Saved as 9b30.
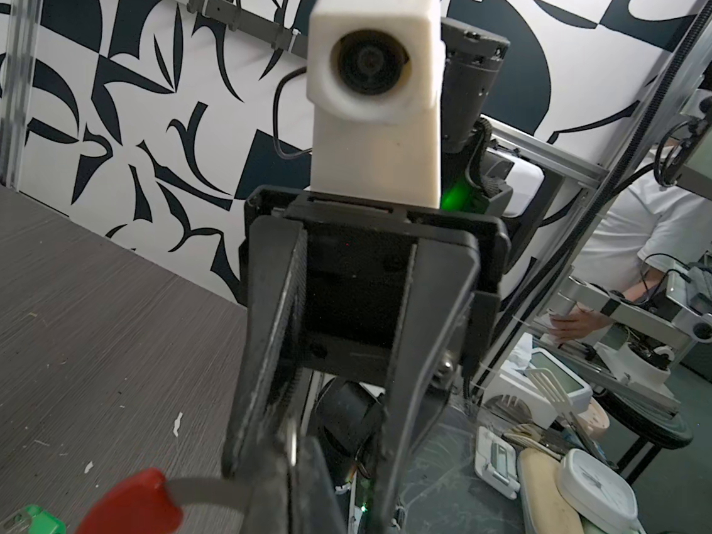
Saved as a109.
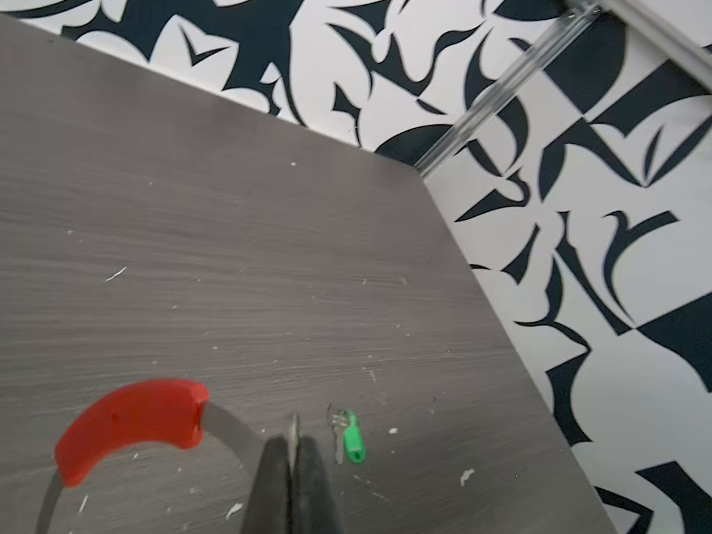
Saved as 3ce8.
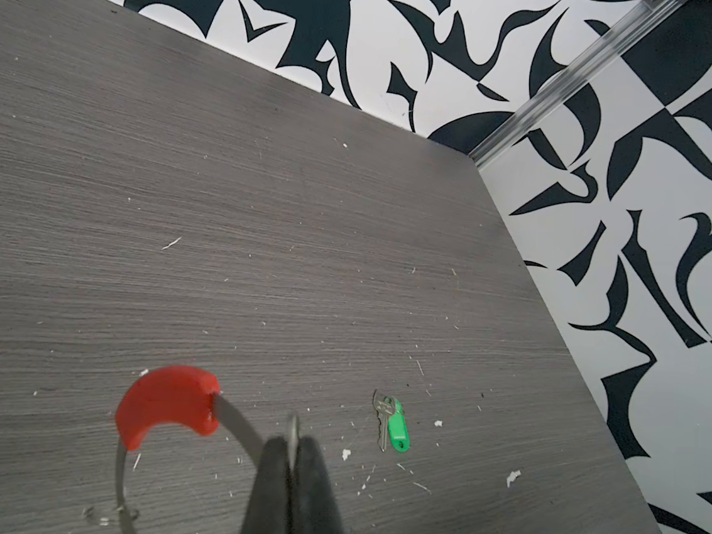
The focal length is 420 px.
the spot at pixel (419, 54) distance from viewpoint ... 73.8 centimeters.
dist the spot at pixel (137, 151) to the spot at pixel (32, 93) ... 10.8 centimeters.
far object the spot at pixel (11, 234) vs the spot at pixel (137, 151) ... The spot at pixel (137, 151).
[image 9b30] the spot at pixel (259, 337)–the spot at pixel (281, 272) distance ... 2.3 centimeters.
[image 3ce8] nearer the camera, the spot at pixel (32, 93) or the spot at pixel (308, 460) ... The spot at pixel (308, 460).
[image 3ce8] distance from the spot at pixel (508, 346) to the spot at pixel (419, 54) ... 47.2 centimeters.
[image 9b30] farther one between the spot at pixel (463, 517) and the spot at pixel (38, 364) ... The spot at pixel (463, 517).
